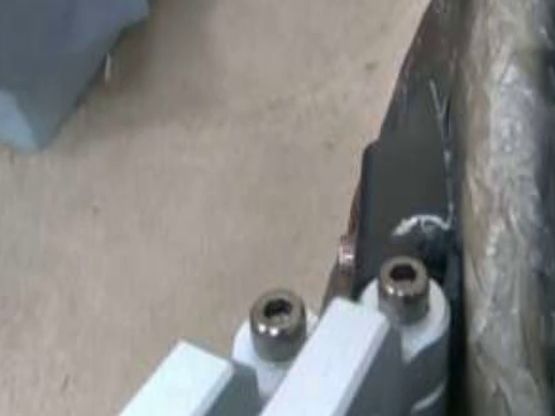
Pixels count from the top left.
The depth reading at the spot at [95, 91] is 0.661 metres.
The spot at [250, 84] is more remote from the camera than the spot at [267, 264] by 0.091 metres.
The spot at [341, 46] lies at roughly 0.668 metres from the camera.
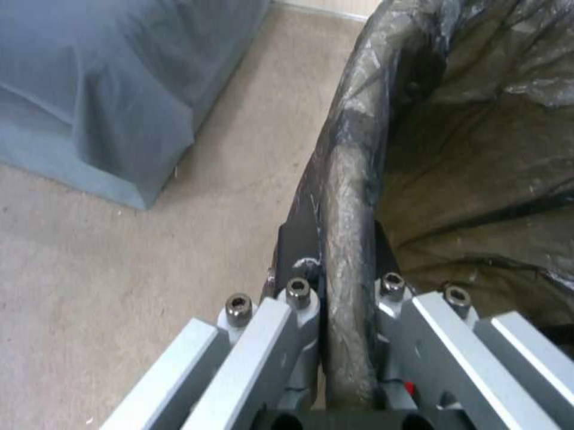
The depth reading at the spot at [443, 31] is 0.146 metres.
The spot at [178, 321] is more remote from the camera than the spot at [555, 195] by 0.303 metres.
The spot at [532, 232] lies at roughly 0.213 metres from the camera.
